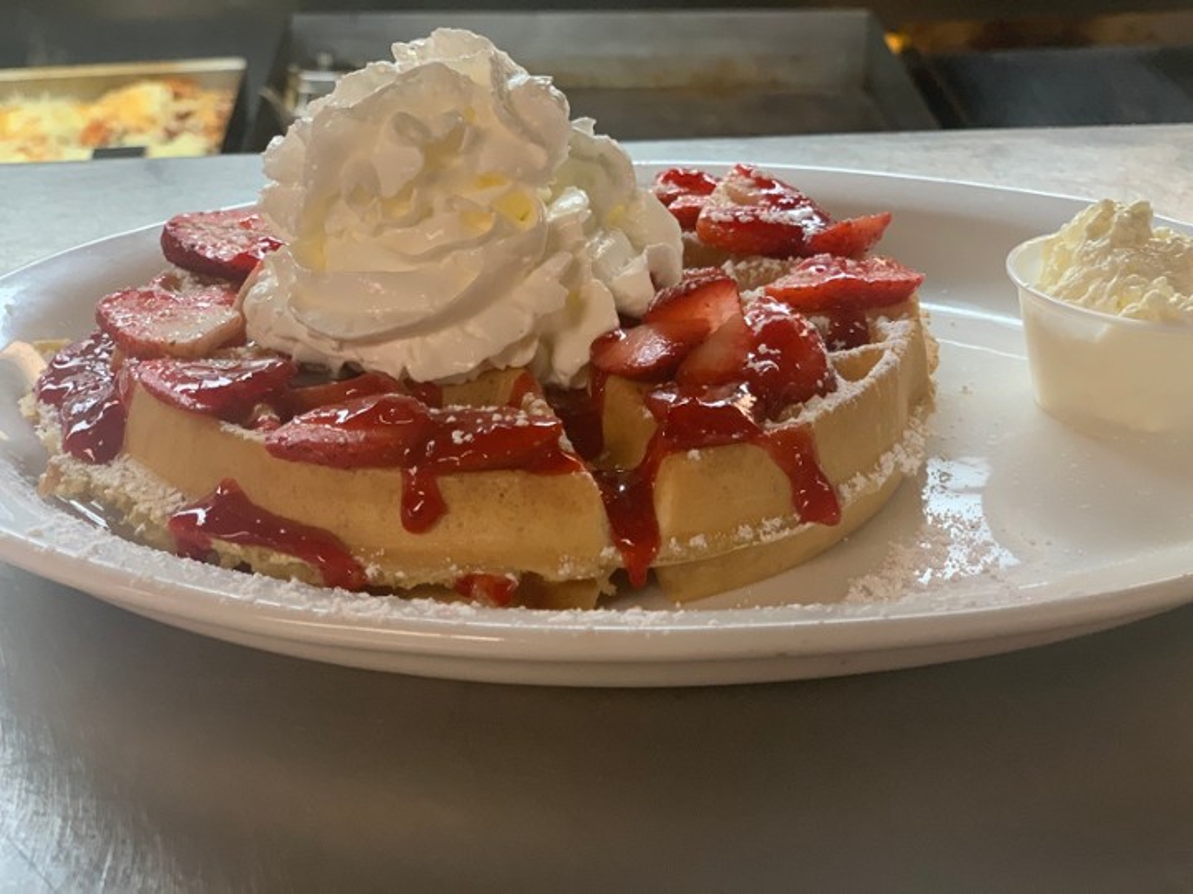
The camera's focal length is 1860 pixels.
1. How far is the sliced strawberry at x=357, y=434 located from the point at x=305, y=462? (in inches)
Estimated: 0.5 in.
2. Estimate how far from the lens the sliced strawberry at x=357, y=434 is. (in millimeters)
The camera is 338 mm from the sliced strawberry at x=357, y=434.
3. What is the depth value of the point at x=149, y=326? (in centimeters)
Depth: 38.0 cm.
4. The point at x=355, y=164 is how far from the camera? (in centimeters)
Looks like 35.5 cm.
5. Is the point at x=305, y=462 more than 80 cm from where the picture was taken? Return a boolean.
False
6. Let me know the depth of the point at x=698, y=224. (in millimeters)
426 mm or so.
